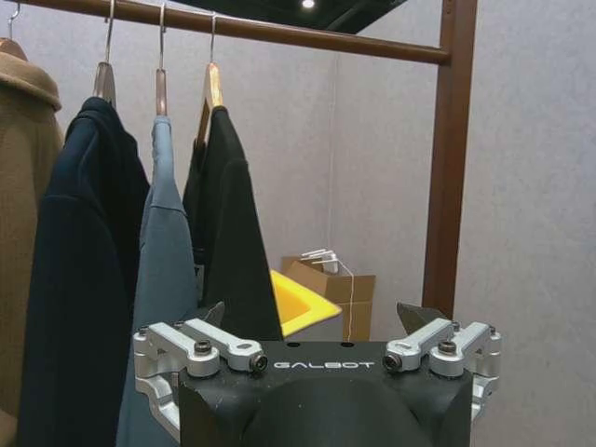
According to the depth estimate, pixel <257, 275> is 24.4 centimeters from the camera.
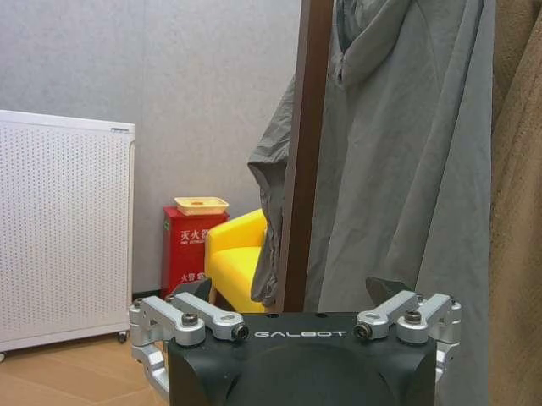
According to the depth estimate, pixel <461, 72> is 26.5 centimeters from the camera.
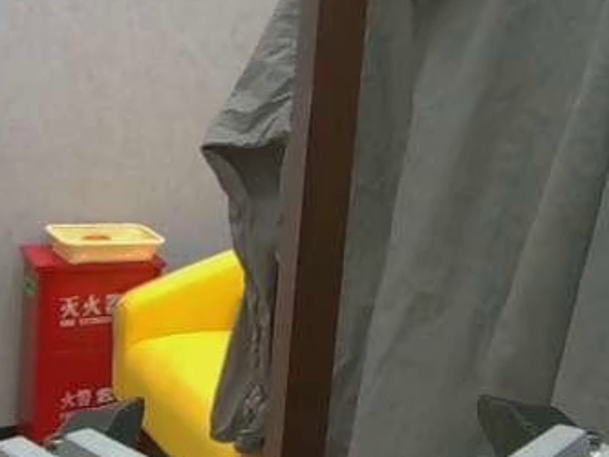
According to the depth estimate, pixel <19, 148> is 160.2 centimeters from the camera.
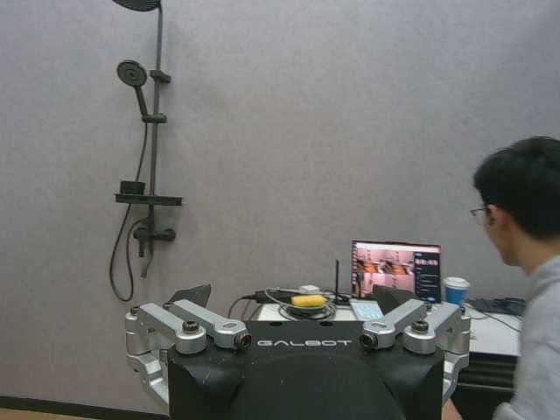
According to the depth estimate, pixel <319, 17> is 148.9 centimeters from the camera.
